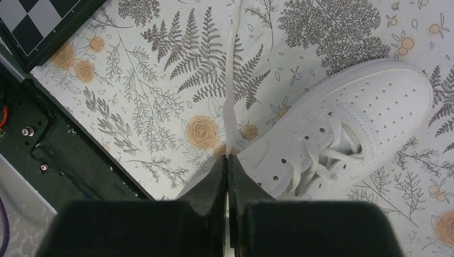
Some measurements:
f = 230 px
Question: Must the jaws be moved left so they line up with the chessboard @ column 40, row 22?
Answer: yep

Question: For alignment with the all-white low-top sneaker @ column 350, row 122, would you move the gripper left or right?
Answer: Pretty sure it's right.

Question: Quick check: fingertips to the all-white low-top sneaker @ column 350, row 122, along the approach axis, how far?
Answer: 3.6cm.

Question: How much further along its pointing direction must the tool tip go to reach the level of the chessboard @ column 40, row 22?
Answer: Around 19.8cm forward.

